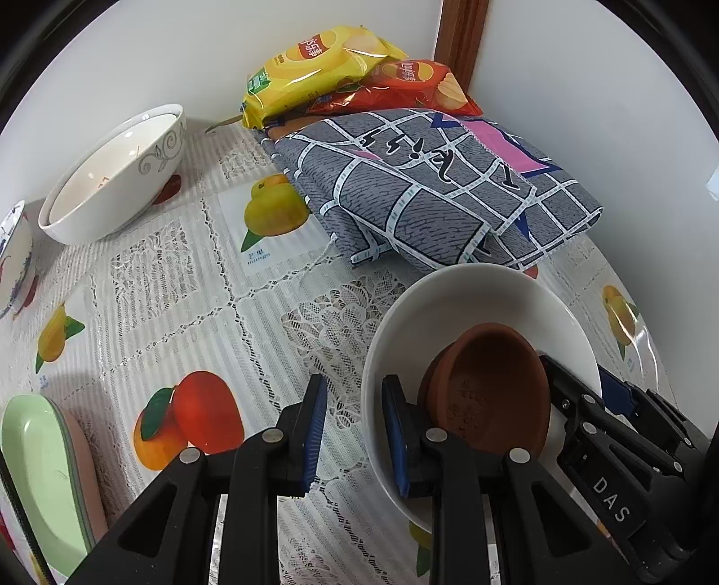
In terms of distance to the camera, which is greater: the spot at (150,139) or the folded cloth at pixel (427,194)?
The spot at (150,139) is deeper.
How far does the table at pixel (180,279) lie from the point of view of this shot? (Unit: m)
I'd estimate 0.170 m.
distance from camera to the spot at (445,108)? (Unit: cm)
Depth: 23.4 cm.
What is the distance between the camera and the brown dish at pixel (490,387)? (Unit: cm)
Somewhere near 12.1 cm.
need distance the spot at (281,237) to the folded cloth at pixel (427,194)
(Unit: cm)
About 10.9 cm.
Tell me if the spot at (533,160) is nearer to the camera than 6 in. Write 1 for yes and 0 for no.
0
